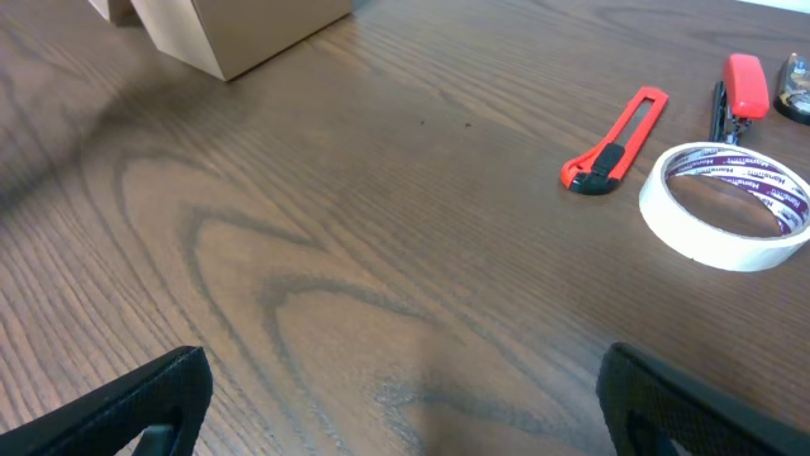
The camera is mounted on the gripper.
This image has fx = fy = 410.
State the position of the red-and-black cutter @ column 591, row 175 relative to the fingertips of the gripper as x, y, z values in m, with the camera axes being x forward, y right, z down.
(0.188, 0.132, -0.070)
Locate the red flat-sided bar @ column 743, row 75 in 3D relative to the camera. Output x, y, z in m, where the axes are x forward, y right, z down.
(0.300, 0.253, -0.111)
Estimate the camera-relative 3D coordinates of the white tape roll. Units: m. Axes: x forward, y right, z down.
(0.233, 0.187, 0.014)
